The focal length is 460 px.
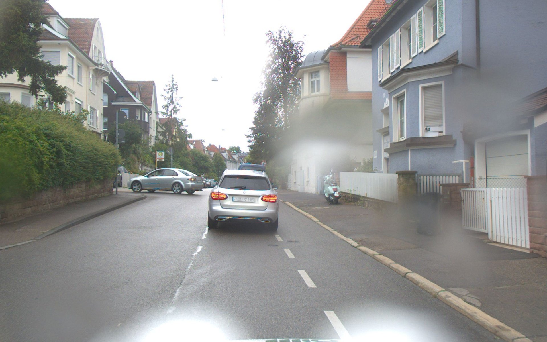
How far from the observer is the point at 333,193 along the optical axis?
1977 centimetres

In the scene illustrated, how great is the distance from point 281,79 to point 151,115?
39.3 meters

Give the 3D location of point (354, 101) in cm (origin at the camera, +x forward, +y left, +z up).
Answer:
(2839, -474, 391)

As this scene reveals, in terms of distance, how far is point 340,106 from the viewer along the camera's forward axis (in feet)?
94.8

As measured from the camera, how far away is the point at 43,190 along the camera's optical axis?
44.1 feet

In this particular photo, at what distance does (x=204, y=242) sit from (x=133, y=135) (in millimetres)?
37171

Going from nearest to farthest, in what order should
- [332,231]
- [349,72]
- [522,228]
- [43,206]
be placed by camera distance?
[522,228] < [332,231] < [43,206] < [349,72]

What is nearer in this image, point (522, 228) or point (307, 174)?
point (522, 228)

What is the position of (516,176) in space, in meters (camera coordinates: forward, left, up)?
(12.34, -6.41, -0.21)

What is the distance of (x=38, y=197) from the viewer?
42.9 feet

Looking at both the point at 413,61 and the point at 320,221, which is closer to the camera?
the point at 320,221

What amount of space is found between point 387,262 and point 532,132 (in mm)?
6171

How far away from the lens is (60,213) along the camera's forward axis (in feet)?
42.4

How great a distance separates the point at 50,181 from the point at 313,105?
21.2m

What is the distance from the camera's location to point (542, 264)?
22.9ft

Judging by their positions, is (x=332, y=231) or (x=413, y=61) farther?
(x=413, y=61)

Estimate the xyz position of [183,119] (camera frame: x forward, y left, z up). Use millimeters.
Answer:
(73961, 15125, 7434)

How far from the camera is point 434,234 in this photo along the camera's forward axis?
10258mm

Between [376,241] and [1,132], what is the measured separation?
9.54 meters

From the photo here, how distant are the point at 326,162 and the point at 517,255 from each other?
19.9 metres

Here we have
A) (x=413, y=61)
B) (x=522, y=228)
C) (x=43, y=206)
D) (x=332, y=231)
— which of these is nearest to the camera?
(x=522, y=228)

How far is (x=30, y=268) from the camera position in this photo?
693 centimetres

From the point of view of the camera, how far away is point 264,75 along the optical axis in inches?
1578
